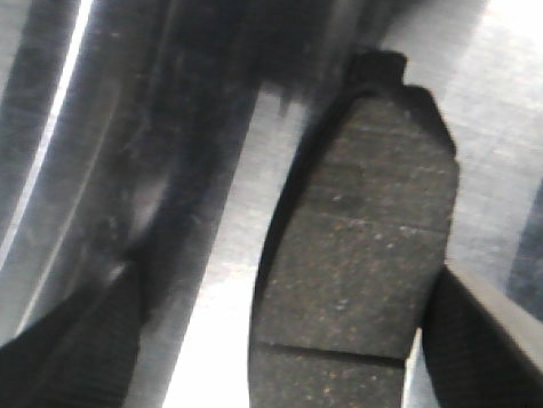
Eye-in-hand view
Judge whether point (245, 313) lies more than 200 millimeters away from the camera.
Nope.

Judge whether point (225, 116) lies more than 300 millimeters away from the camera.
Nope.

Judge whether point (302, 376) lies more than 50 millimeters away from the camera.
Yep.

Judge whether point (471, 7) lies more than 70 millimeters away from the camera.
Yep.

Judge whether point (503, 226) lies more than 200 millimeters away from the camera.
Nope.

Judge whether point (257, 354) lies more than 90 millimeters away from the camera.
Yep.

